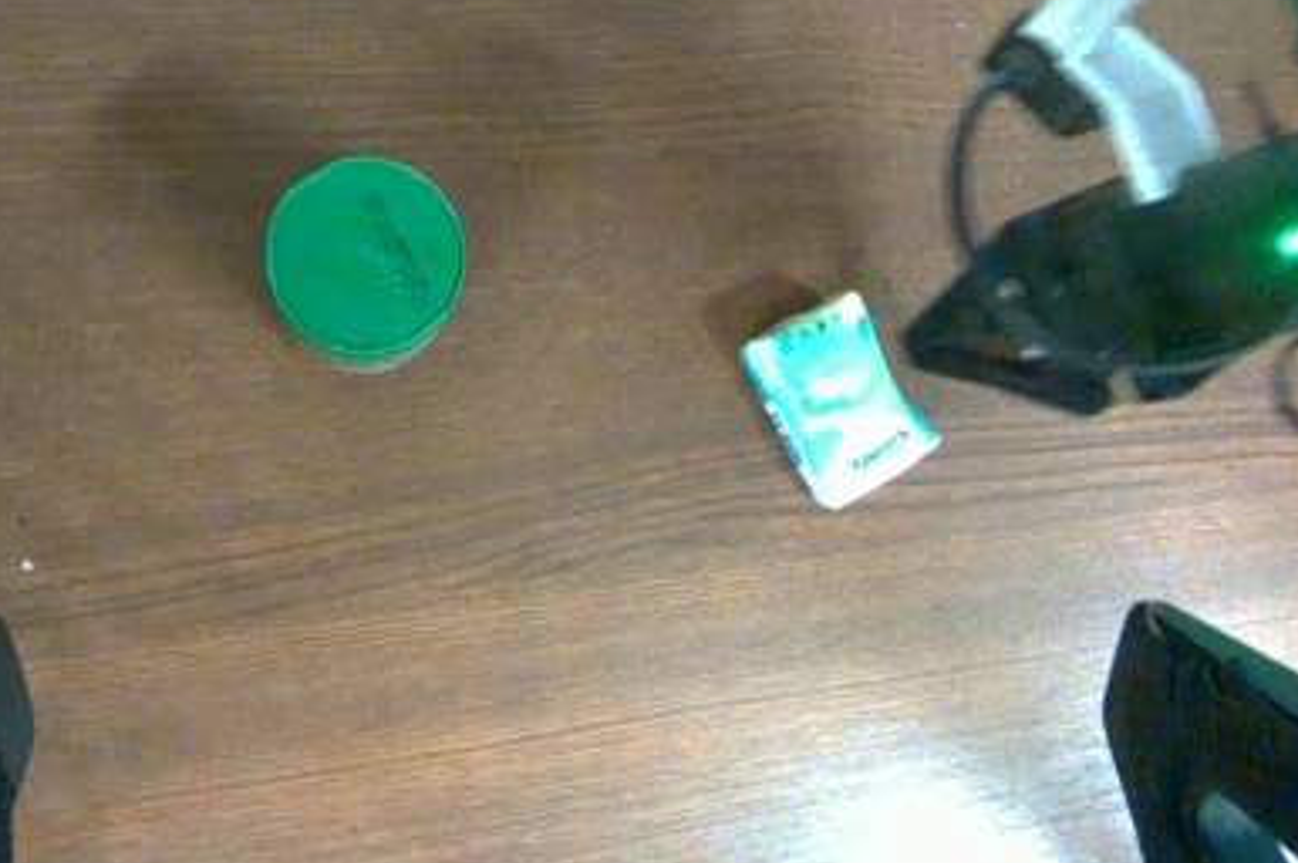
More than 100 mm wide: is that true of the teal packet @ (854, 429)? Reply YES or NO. NO.
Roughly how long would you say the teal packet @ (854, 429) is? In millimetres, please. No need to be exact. About 80 mm.
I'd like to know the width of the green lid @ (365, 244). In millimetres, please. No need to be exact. About 64 mm.
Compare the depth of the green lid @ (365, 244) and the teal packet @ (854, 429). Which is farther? The teal packet.
